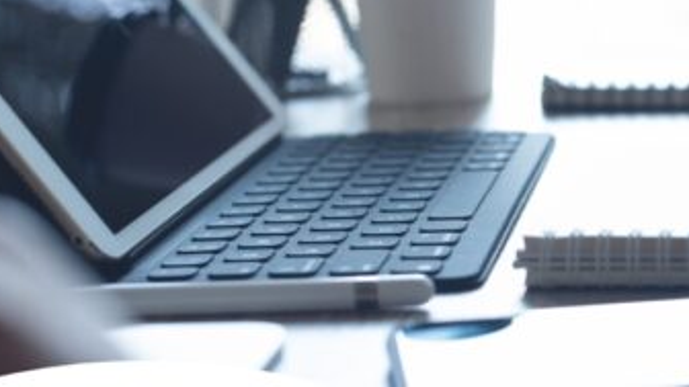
Q: Ignore everything else; how wide is the stylus near (271, 295)? Measure in cm.
A: 0.9 cm
Q: In three-dimensional space, how far apart are the stylus near (271, 295) and the detachable keyboard near (361, 209)?
[A] 21.4 cm
[B] 43.9 cm
[C] 10.5 cm
[D] 89.8 cm
A: [C]
